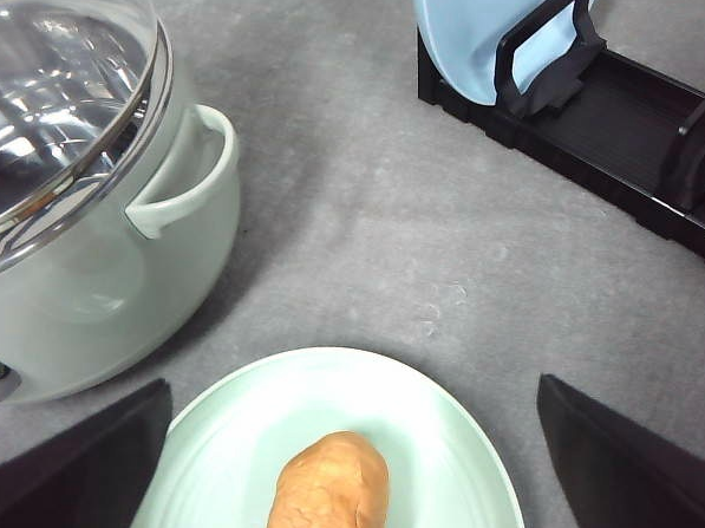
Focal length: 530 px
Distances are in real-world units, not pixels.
Straight-line distance, the point at (397,376) to the point at (321,339): 2.4 inches.
The distance between the lens and the point at (195,325) is 13.8 inches.
The point at (195,325) lies at a distance from the point at (139,256) of about 3.7 inches.
The depth of the point at (413,497) is 11.0 inches.
In this image, the depth of the point at (419,478) is roughly 11.2 inches.
Along the camera's viewing axis, the point at (117,266) is 10.2 inches out.
